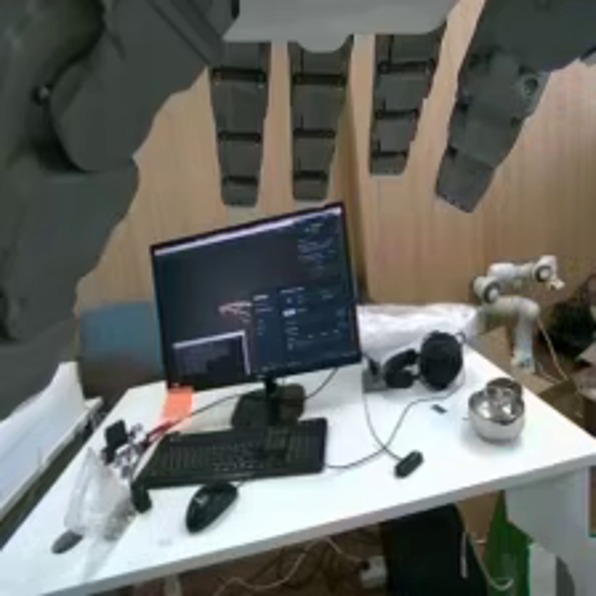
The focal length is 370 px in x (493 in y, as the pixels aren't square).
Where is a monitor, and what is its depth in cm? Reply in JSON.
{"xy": [267, 301], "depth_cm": 98.3}
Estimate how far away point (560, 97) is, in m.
2.591
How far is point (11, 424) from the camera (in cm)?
93.1
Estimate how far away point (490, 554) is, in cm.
127.0
